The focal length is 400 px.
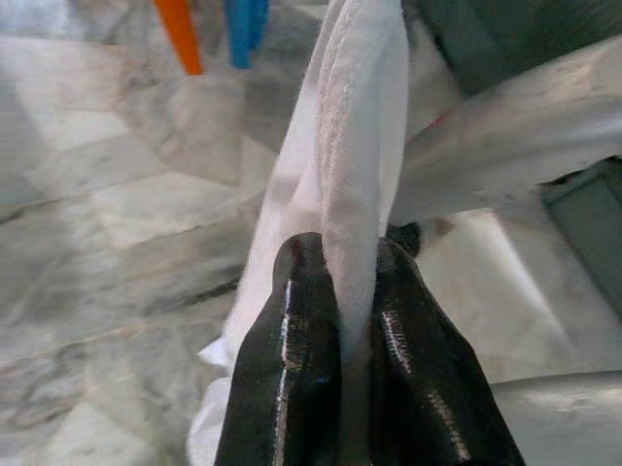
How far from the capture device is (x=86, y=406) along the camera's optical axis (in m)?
0.678

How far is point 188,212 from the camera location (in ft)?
2.791

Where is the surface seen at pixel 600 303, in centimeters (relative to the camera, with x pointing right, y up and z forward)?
(65.9, -17.0, 91.6)

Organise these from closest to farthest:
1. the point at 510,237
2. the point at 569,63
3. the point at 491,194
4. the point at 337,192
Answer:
1. the point at 337,192
2. the point at 569,63
3. the point at 491,194
4. the point at 510,237

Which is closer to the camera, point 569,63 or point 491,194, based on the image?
point 569,63

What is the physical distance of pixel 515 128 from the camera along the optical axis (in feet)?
0.963

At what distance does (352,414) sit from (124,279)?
814 mm

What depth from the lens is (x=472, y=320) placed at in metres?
0.841

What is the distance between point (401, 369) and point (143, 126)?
0.980m

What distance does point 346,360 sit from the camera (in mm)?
65

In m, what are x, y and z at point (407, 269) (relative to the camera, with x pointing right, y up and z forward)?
(0.016, -0.007, 0.069)

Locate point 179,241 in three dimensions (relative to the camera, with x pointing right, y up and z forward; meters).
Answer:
(-0.288, -0.022, 0.825)

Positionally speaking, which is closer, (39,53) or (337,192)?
(337,192)

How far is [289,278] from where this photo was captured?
0.066 meters

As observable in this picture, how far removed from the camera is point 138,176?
2.829 feet

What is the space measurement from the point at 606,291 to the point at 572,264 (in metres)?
0.094

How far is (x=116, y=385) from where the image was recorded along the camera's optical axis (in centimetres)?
69.6

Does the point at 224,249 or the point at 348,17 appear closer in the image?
the point at 348,17

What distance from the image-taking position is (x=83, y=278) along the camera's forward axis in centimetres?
76.9

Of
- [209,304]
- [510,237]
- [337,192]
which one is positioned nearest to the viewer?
[337,192]

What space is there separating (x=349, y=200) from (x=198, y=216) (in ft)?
2.712

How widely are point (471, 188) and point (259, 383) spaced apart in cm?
34.2

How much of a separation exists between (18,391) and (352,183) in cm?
84.6
